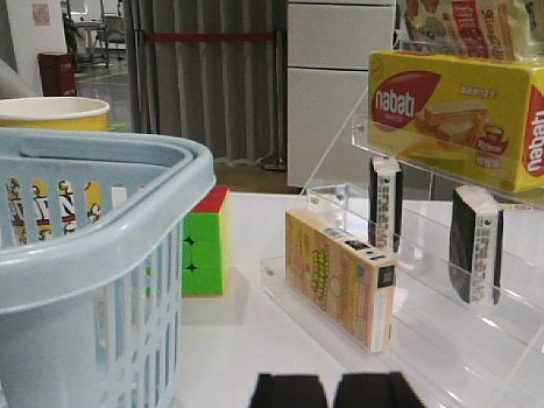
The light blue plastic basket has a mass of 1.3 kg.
Give the true size of the item at pixel (478, 245) along its longest axis. Answer in a sentence.

Along its longest axis, the item at pixel (478, 245) measures 8.3 cm.

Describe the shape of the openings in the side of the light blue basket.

They are tall, narrow vertical slots with rounded ends.

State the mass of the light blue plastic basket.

The light blue plastic basket has a mass of 1.3 kg.

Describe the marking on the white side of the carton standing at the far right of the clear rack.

It has a black-and-white barcode along with small printed text.

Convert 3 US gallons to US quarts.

12 US quarts

Width of the item at pixel (478, 245) please. Answer in a sentence.

The item at pixel (478, 245) is roughly 3.9 cm across.

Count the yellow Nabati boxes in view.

There is one yellow Nabati box.

Who is nearer to the camera, the colour cube at pixel (209, 240) or the item at pixel (478, 245)? Answer in a sentence.

Comparing how far the colour cube at pixel (209, 240) and the item at pixel (478, 245) are from the camera, the nearer is the item at pixel (478, 245).

